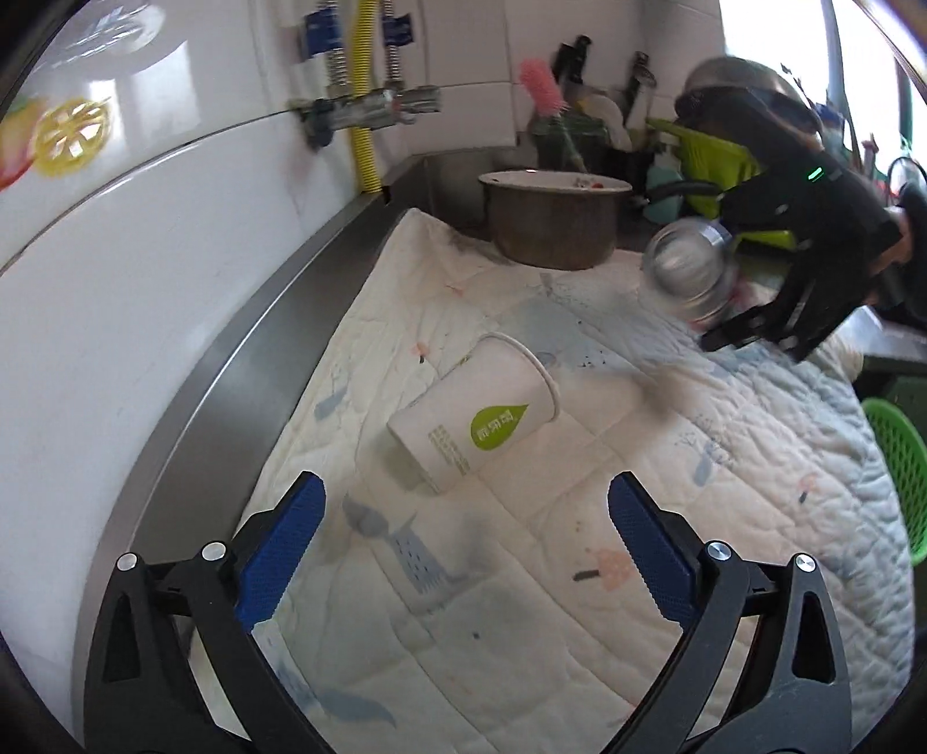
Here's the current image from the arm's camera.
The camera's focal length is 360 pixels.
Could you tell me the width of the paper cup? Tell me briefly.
Width-wise, the paper cup comes in at 5.2 cm.
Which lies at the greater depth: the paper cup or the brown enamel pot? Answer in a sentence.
Given the paper cup and the brown enamel pot, the farther one from the lens is the brown enamel pot.
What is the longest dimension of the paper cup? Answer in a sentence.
The object referred to as the paper cup is roughly 8.5 cm long.
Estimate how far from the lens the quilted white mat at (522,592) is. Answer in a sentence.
In this image, the depth of the quilted white mat is roughly 16.2 cm.
